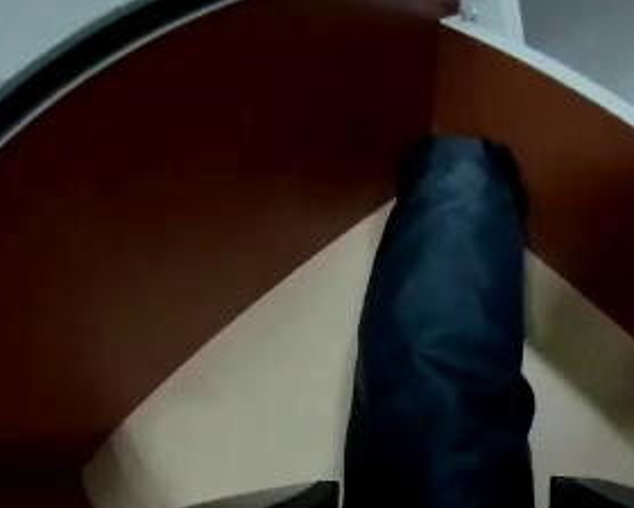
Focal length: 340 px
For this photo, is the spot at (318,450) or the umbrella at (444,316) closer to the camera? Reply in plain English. The umbrella at (444,316), by the look of it.
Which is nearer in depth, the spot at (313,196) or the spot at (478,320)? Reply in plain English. The spot at (478,320), by the look of it.
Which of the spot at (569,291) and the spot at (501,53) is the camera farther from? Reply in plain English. The spot at (569,291) is further.
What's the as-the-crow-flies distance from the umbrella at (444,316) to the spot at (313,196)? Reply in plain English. approx 9.6 cm
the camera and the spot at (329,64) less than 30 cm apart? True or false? true
